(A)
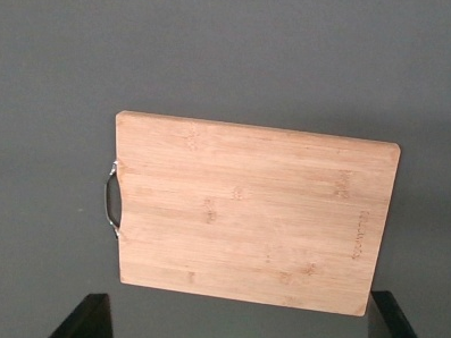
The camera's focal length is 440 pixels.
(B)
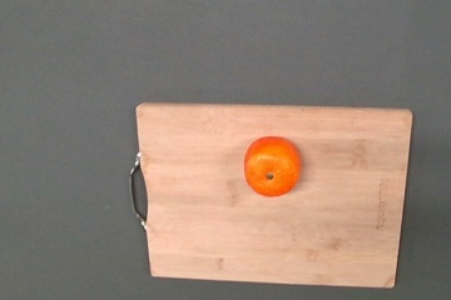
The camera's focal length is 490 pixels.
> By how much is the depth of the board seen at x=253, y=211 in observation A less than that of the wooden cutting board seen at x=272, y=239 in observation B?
9 cm
